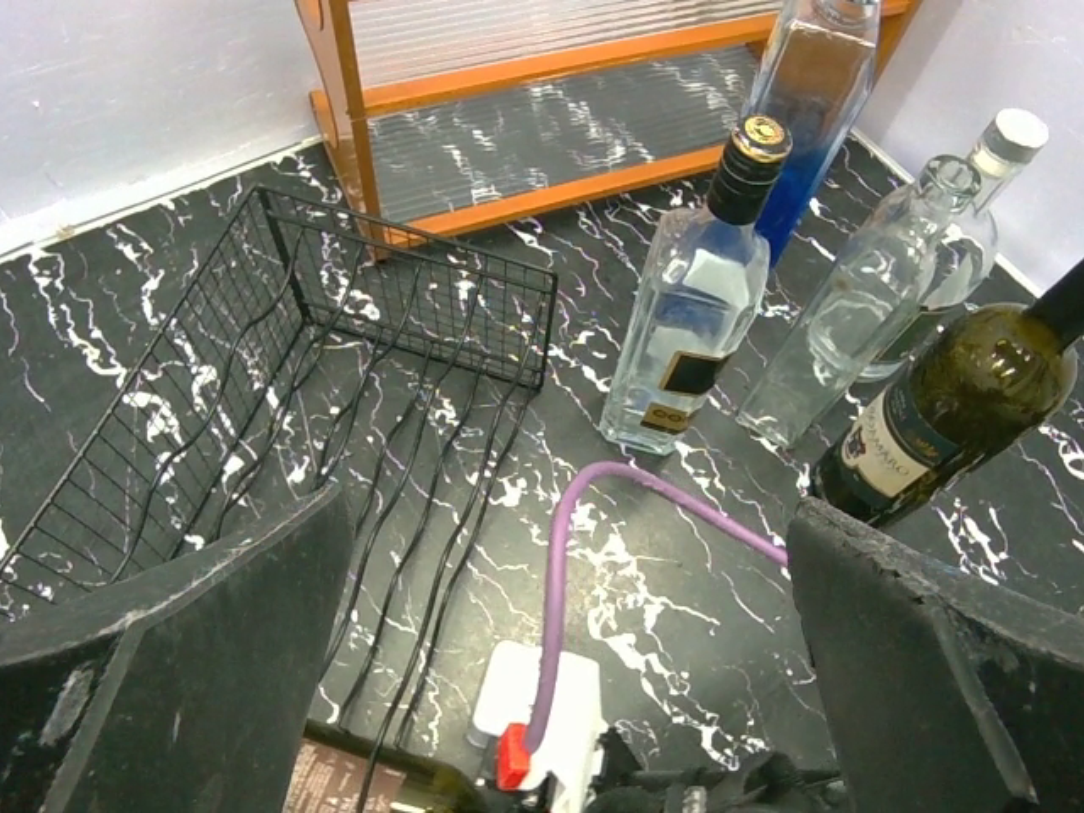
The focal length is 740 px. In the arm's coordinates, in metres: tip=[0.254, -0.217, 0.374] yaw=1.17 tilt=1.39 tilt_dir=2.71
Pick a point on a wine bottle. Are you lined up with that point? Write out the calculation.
Wine bottle: at (417, 783)
Going straight down, the gripper lands at: (508, 662)
Gap right in the image ~ -0.038 m
Gap up in the image ~ -0.041 m
Image right, in the arm's axes = (cos(yaw), sin(yaw)) = (cos(1.17), sin(1.17)) = (0.390, 0.921)
Image up, in the arm's axes = (-sin(yaw), cos(yaw)) = (-0.921, 0.390)
Move = gap right * image right + gap up * image up = -0.038 * (0.390, 0.921) + (-0.041) * (-0.921, 0.390) = (0.023, -0.051) m
Goal = tip + move = (0.254, -0.217) + (0.023, -0.051) = (0.277, -0.268) m
Distance to move = sqrt(0.023**2 + (-0.051)**2) = 0.056 m
Lined up (within 0.02 m)? 0.056 >= 0.02, so no
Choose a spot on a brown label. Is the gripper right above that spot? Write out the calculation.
Brown label: at (327, 778)
Going straight down, the gripper lands at: (508, 662)
Gap right in the image ~ -0.082 m
Gap up in the image ~ -0.039 m
Image right, in the arm's axes = (cos(yaw), sin(yaw)) = (cos(1.17), sin(1.17)) = (0.390, 0.921)
Image up, in the arm's axes = (-sin(yaw), cos(yaw)) = (-0.921, 0.390)
Move = gap right * image right + gap up * image up = -0.082 * (0.390, 0.921) + (-0.039) * (-0.921, 0.390) = (0.004, -0.091) m
Goal = tip + move = (0.254, -0.217) + (0.004, -0.091) = (0.258, -0.308) m
Distance to move = sqrt(0.004**2 + (-0.091)**2) = 0.091 m
Lined up (within 0.02 m)? 0.091 >= 0.02, so no
